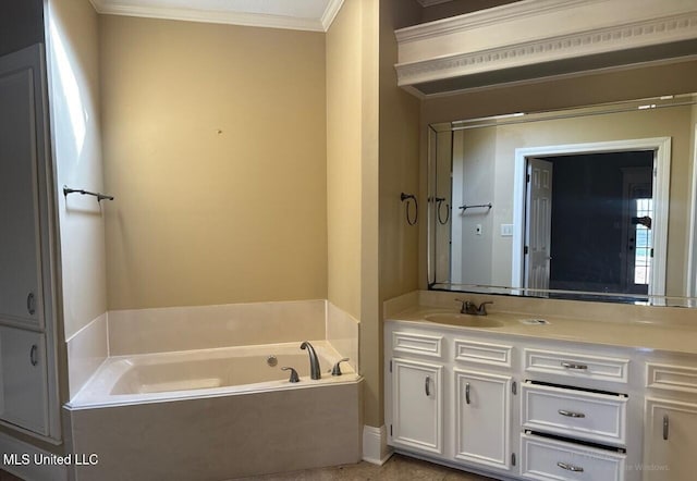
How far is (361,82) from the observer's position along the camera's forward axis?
236 centimetres

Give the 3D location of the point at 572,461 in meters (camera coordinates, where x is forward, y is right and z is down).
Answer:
(1.93, 1.04, 1.03)

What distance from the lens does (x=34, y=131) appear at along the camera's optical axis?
204 cm

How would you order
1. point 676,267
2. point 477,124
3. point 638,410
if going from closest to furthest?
point 638,410 < point 676,267 < point 477,124

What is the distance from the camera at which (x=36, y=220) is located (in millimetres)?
2068

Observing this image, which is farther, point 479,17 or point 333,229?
point 333,229

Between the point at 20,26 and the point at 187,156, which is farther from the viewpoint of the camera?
the point at 187,156

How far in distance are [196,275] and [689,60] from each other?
3064mm

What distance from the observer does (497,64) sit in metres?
2.17

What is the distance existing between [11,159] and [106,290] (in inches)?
37.7

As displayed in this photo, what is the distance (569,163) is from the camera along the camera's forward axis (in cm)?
240

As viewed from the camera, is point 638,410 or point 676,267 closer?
point 638,410

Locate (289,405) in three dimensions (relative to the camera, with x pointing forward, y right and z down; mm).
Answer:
(2264, -323, 898)

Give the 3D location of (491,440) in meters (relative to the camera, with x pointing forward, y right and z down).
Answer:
(2.10, 0.72, 1.01)

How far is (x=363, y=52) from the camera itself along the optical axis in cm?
233

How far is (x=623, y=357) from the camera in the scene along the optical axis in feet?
5.98

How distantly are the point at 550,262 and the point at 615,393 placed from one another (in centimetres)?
83

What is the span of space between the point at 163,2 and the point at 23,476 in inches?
111

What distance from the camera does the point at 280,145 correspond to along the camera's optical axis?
2.92 m

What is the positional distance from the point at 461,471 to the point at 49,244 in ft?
7.96

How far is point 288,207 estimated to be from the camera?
296 centimetres

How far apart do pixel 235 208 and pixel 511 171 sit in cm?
183

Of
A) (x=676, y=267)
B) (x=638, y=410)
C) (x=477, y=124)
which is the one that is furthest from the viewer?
(x=477, y=124)
